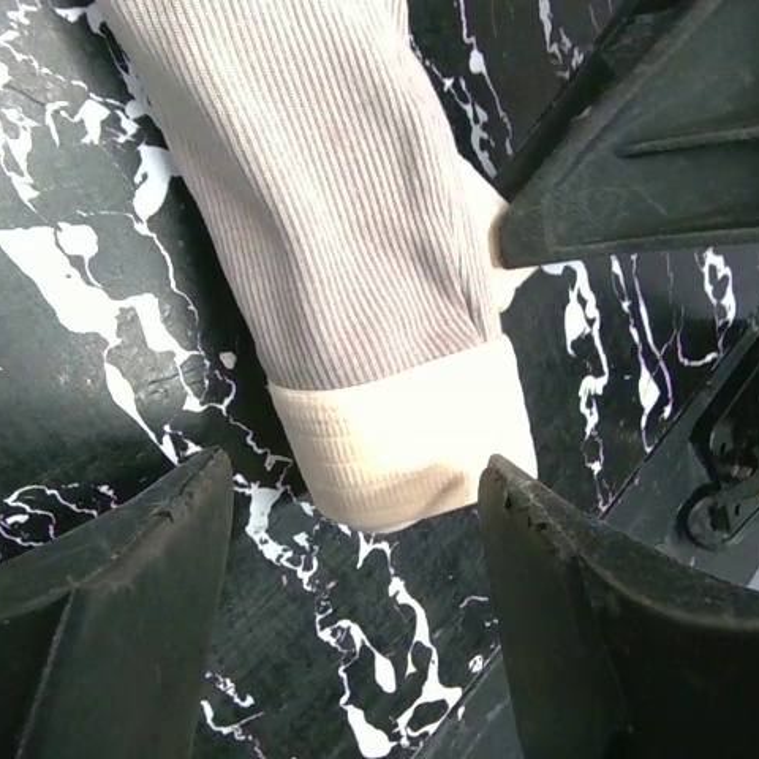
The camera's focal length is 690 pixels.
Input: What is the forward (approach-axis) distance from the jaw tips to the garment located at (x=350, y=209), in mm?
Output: 35
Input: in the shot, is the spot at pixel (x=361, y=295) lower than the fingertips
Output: no
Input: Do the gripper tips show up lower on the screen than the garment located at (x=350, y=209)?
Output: yes
